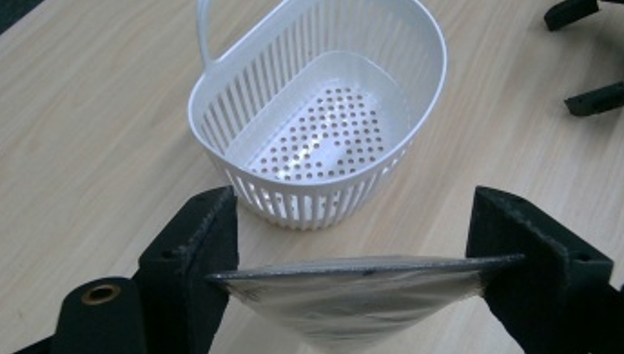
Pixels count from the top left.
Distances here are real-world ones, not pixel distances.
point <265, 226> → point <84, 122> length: 17.8cm
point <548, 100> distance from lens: 34.1cm
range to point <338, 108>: 33.1cm
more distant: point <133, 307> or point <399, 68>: point <399, 68>
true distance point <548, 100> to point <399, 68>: 15.2cm
